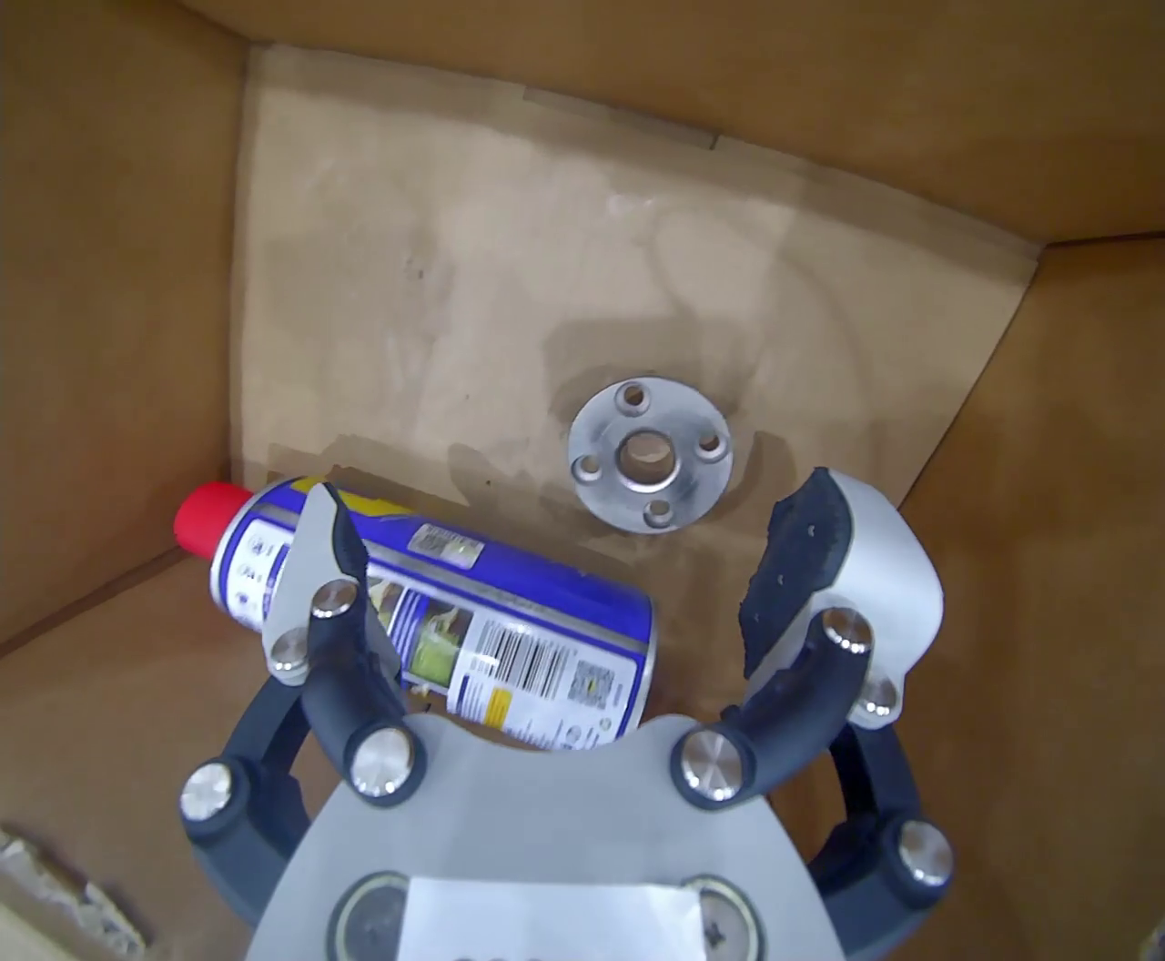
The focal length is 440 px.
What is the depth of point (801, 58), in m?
0.083
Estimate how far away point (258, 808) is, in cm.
6.2
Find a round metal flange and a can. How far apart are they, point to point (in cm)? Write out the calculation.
Round metal flange: pixel (649, 445), depth ~ 15.1 cm
Can: pixel (535, 649), depth ~ 13.8 cm
Offset in the image plane ~ 7.6 cm
Depth offset = 15.1 - 13.8 = 1.3 cm
Total distance = sqrt(offset in the image plane**2 + depth offset**2) = sqrt(7.6**2 + 1.3**2) = 7.7 cm
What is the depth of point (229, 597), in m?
0.149
